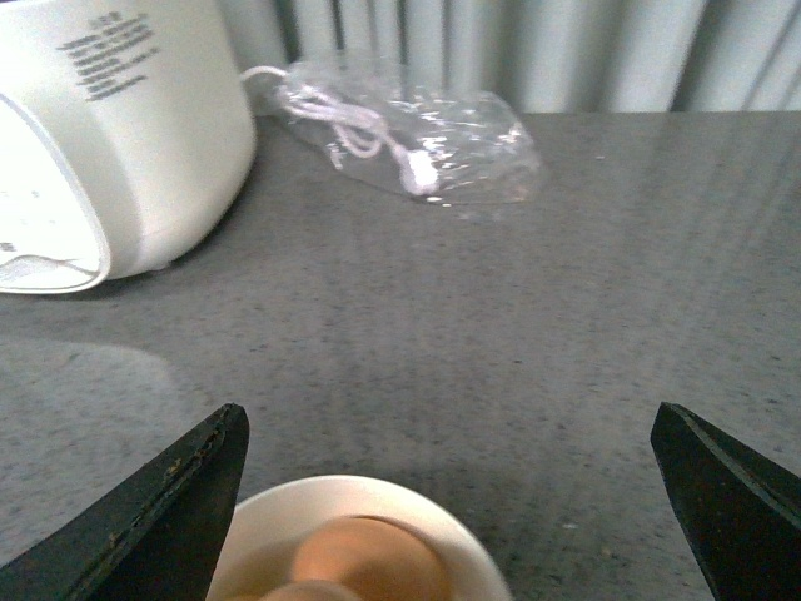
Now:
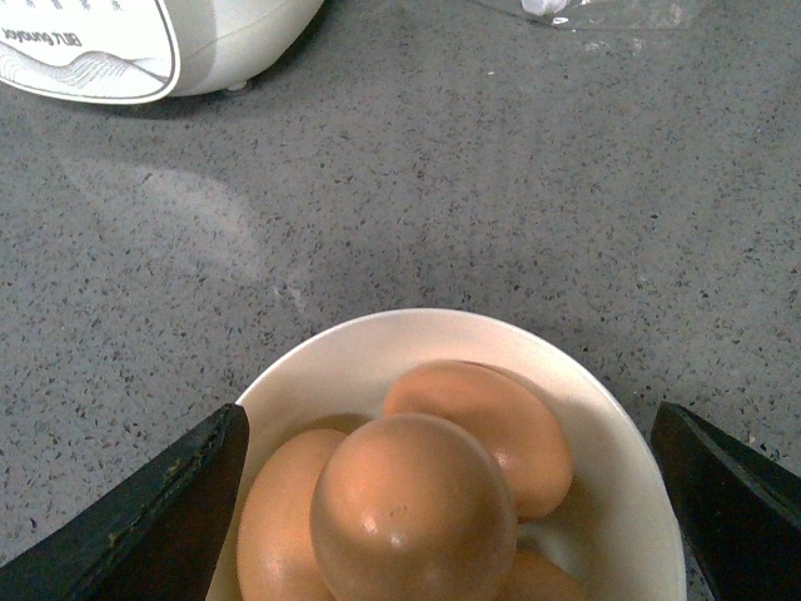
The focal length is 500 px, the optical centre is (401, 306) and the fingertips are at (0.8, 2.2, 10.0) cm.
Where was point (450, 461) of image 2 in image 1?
out of view
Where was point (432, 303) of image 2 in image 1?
[339, 457]
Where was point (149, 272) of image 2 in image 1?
[73, 452]
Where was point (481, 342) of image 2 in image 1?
[370, 501]
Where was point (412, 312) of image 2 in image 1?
[311, 481]
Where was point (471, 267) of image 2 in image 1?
[371, 420]
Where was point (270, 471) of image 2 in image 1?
out of view
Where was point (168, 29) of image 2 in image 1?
[98, 235]
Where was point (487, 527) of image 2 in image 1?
out of view
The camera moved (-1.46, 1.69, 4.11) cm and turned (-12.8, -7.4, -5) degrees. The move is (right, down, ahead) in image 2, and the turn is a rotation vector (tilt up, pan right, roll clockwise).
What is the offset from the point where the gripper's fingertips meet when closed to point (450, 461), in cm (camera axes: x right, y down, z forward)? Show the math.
Same point in image 1: out of view, so can't triangulate
Estimated depth ~ 9.1 cm
Right of the camera = (x - centre x) * depth / focal length = (450 - 401) * 9.1 / 500 = 0.9 cm
Down from the camera = (y - centre y) * depth / focal length = (461 - 306) * 9.1 / 500 = 2.8 cm
From the fingertips = (right, down, depth) - fingertips = (0.9, 2.8, 9.1) - (0.8, 2.2, 10.0) = (0.1, 0.6, -0.9) cm
Would the fingertips close on that exact spot? yes
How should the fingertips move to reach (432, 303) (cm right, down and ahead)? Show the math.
Same point in image 1: (339, 457)
Lens distortion: small
With the camera's turn undone = (339, 457) rotated by (12.8, 7.4, 5) degrees = (398, 337)
Parallax in x = 398 - 432 = -34 px
Pixels from centre = 398 - 401 = -3 px
Depth = (focal length * move right - pixels from centre * move ahead) / parallax = (500 * (-1.46) - (-3) * 4.11) / (-34) = (-730 - (-12.33)) / (-34) = -717.67 / (-34) = 21.1 cm
Right of the camera = (x - centre x) * depth / focal length = (432 - 401) * 21.1 / 500 = 1.3 cm
Down from the camera = (y - centre y) * depth / focal length = (303 - 306) * 21.1 / 500 = -0.1 cm
From the fingertips = (right, down, depth) - fingertips = (1.3, -0.1, 21.1) - (0.8, 2.2, 10.0) = (0.5, -2.3, 11.1) cm
Would the fingertips close on that exact spot? no
